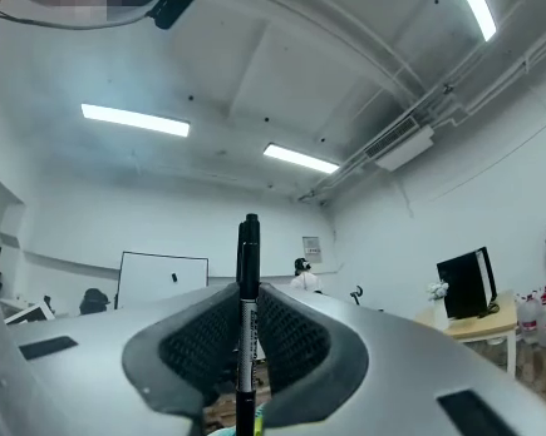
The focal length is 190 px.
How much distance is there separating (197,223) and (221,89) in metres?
2.13

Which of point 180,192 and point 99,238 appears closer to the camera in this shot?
point 99,238

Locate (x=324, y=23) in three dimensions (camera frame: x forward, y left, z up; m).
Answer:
(1.308, -0.588, 1.921)

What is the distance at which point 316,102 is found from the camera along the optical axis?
2.39m

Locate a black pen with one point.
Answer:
[249,316]

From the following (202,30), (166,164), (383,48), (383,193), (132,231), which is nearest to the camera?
(202,30)

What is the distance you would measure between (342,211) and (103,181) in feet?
15.88

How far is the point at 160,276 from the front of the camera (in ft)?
7.72

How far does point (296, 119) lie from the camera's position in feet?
8.65

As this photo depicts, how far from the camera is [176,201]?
9.783 feet

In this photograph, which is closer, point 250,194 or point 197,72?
point 197,72

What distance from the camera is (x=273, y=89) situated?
2.14m

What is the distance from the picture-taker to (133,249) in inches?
95.45

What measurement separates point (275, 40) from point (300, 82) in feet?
2.10

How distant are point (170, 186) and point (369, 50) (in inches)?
144.05

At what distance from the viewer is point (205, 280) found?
266.8 centimetres

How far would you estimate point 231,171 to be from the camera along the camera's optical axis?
342.4 cm

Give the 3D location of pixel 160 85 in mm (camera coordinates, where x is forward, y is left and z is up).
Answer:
(1765, 1396, 1644)
